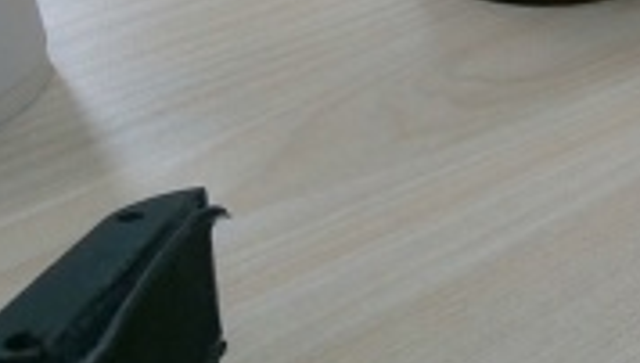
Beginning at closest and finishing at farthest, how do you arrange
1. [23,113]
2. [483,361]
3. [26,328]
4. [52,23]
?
[26,328]
[483,361]
[23,113]
[52,23]

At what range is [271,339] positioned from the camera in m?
0.172

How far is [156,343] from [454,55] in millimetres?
181

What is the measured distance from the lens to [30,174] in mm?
227

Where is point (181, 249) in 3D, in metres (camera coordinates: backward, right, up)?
(-0.091, -0.015, -0.008)

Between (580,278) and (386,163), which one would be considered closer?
(580,278)

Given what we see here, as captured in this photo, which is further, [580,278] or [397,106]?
[397,106]

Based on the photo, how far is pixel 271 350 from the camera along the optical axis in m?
0.170

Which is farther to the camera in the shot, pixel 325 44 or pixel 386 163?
pixel 325 44

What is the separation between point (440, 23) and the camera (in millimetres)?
262

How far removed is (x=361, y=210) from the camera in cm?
19.8

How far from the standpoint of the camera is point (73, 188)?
0.220 m

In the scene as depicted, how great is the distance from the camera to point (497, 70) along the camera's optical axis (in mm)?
237

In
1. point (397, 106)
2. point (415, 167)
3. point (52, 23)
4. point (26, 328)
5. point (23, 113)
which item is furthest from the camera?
point (52, 23)

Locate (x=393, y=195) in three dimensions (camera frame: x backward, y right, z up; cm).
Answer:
(-20.0, 2.0, -0.4)

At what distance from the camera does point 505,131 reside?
0.703ft

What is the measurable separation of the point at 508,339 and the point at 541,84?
0.096 m

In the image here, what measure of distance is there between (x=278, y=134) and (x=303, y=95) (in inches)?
0.79

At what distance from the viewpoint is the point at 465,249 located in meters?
0.183

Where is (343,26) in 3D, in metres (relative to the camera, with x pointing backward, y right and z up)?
(-0.267, 0.009, 0.053)

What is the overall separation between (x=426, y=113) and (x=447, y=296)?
0.069m

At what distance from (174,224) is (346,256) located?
97mm

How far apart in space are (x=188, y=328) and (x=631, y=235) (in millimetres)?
124
